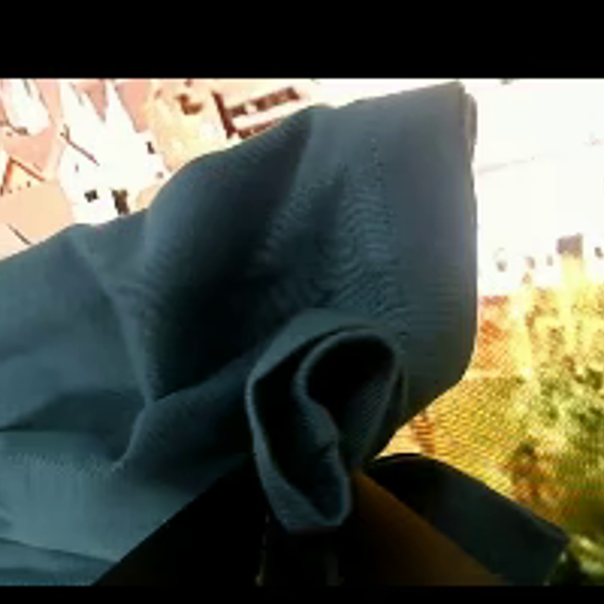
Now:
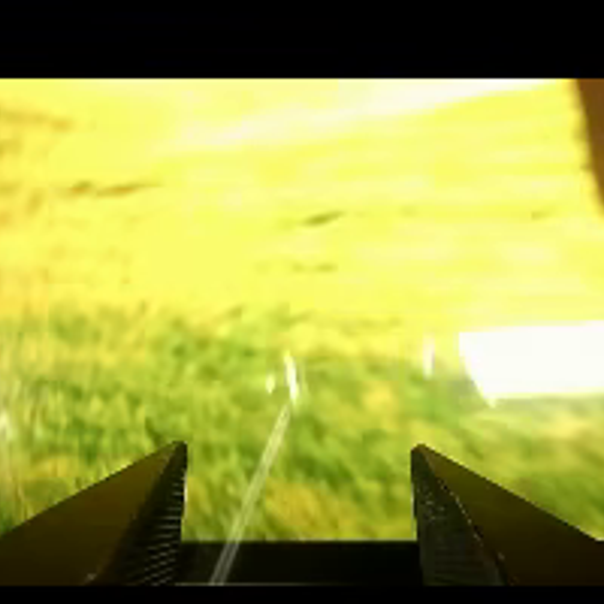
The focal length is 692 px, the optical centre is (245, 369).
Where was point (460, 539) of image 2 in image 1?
on the gripper
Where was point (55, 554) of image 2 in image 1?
on the gripper
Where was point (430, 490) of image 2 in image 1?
on the gripper
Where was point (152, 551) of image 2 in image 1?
on the gripper
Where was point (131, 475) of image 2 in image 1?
on the gripper
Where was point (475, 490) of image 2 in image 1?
on the gripper
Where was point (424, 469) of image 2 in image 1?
on the gripper
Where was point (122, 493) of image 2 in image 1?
on the gripper
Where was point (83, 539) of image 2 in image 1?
on the gripper
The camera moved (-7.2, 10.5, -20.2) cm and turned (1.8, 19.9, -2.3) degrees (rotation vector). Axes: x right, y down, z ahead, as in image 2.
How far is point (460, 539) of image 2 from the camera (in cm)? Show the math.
Match in image 1: it moves with the camera, so can't triangulate
Depth by eye ~ 13.7 cm
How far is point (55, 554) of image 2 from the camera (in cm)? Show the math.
Match in image 1: it moves with the camera, so can't triangulate
Depth by eye ~ 11.1 cm
